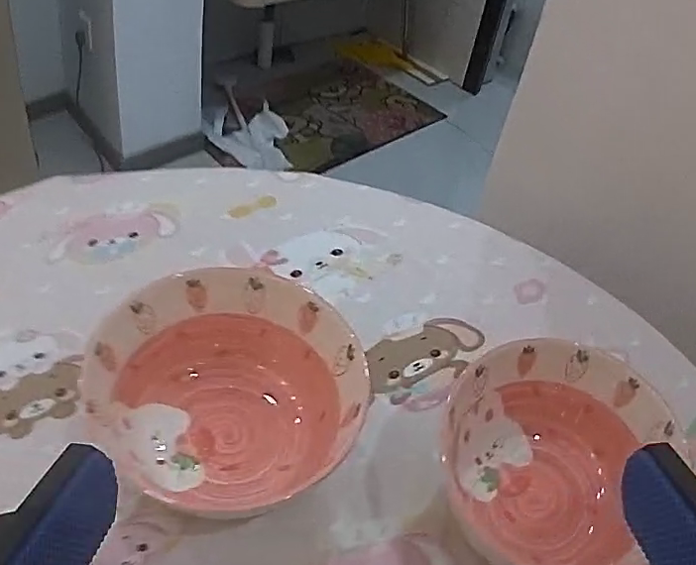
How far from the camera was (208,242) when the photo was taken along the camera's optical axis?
38.8cm

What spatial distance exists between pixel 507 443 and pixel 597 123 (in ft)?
1.04

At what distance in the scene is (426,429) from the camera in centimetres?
31.3

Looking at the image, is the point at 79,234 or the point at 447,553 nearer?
the point at 447,553

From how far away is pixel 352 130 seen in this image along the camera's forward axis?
1821 mm

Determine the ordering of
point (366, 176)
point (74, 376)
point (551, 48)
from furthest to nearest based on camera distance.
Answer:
1. point (366, 176)
2. point (551, 48)
3. point (74, 376)

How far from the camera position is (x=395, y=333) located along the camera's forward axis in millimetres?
356

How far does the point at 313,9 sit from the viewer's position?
6.819ft

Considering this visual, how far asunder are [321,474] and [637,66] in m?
0.40

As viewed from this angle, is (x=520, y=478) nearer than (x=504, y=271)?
Yes

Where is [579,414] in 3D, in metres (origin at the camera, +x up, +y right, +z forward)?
(-0.069, 0.119, 0.293)

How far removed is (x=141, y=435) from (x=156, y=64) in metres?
1.30

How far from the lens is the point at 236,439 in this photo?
283mm

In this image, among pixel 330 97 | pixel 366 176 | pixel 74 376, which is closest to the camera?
pixel 74 376

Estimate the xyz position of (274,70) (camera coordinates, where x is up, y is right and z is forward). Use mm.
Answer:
(725, -257, 2002)

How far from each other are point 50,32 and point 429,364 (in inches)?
65.85

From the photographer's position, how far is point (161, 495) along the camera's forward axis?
21.3cm

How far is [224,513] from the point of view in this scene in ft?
0.69

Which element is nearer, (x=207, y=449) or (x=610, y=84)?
(x=207, y=449)

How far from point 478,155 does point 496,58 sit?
548 millimetres

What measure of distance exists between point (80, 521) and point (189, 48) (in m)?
1.49

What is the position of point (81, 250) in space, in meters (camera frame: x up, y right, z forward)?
(0.020, -0.171, 0.366)

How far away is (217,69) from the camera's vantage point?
1963 millimetres
